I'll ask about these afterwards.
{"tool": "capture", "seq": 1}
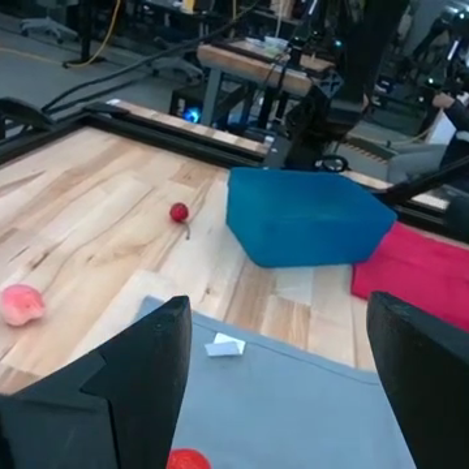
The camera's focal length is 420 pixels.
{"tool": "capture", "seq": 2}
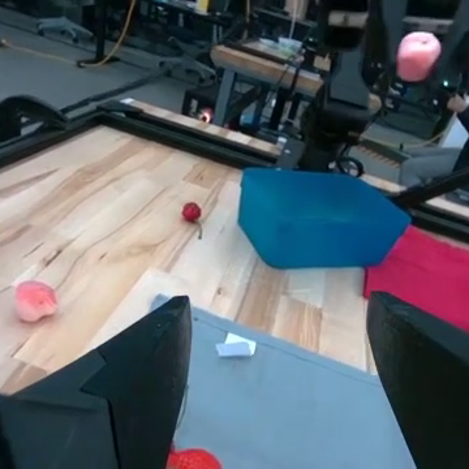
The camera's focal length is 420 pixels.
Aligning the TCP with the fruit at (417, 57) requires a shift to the right.
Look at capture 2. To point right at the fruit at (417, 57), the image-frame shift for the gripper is up.
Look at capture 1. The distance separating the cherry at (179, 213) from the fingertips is 41 cm.
